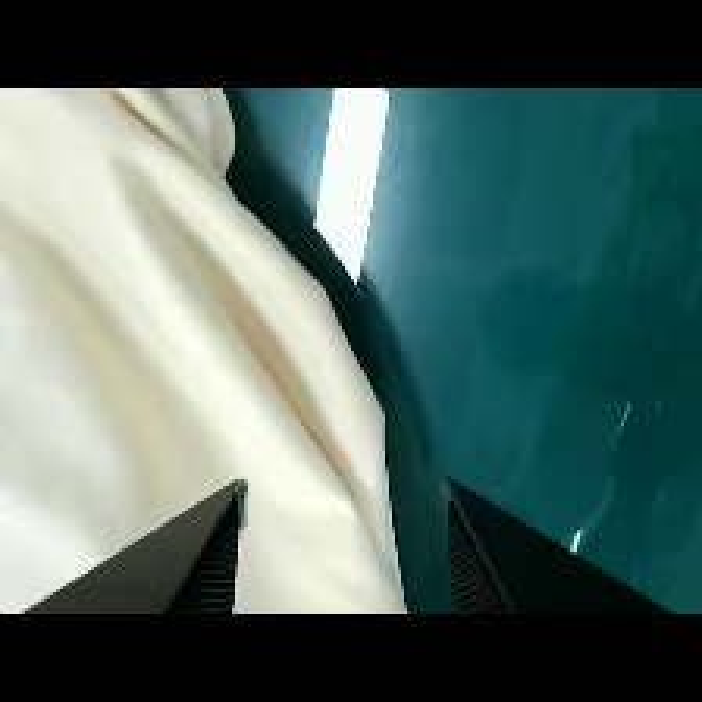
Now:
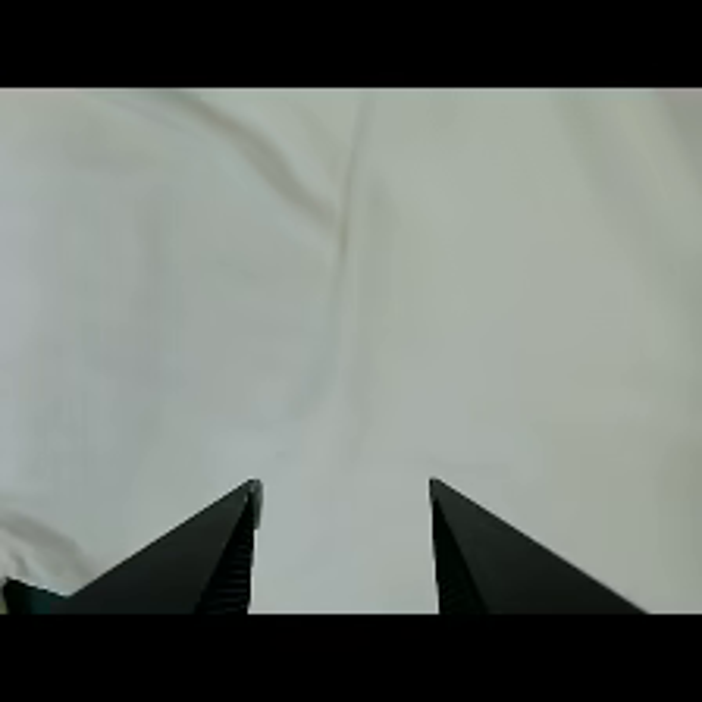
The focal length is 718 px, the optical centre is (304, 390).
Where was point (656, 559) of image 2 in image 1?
out of view
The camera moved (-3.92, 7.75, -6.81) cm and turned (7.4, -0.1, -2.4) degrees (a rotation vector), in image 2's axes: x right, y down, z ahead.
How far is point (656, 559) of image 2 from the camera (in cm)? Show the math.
In image 1: out of view, so can't triangulate
Depth by eye ≈ 32.3 cm
